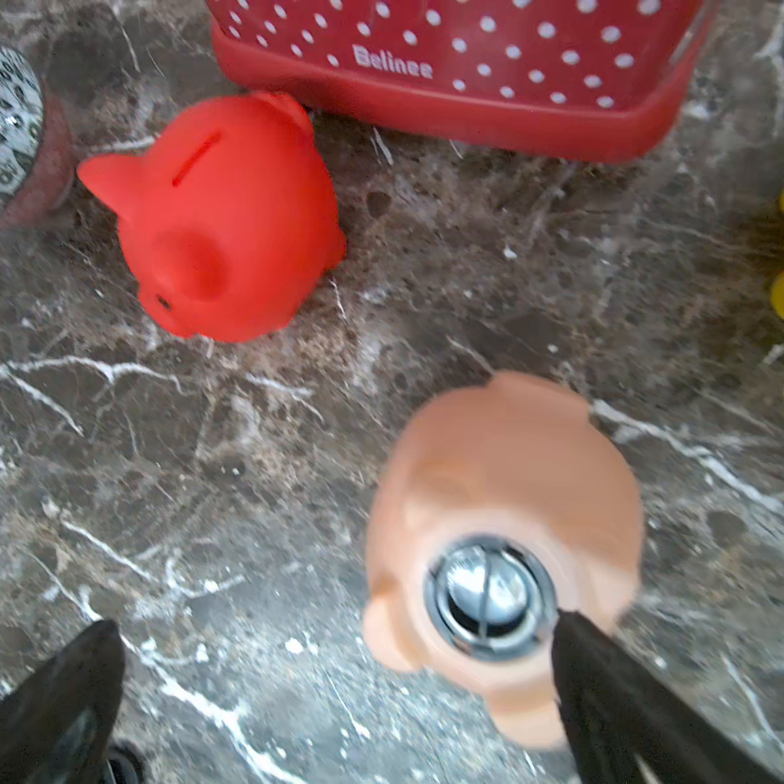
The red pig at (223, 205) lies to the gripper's left.
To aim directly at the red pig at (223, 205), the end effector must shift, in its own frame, up.
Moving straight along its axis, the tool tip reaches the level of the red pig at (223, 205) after 0.144 meters.
